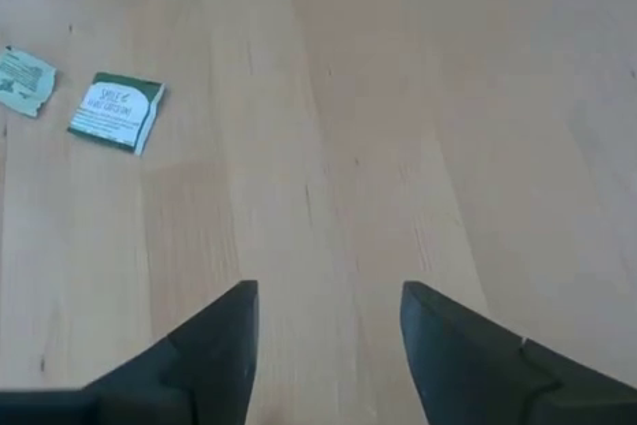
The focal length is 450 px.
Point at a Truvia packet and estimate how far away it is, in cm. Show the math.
Pixel: (115, 116)
Edges: (104, 143), (128, 76)
Size in pixels = √((128 − 104)² + (143 − 76)²) = 71 px
Physical size ≈ 4.0 cm
Distance = focal length × physical size ÷ size in pixels = 450 × 4.0 ÷ 71 = 25.4 cm
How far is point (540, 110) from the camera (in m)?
0.17
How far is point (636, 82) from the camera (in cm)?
16.2
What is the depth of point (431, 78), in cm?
18.8
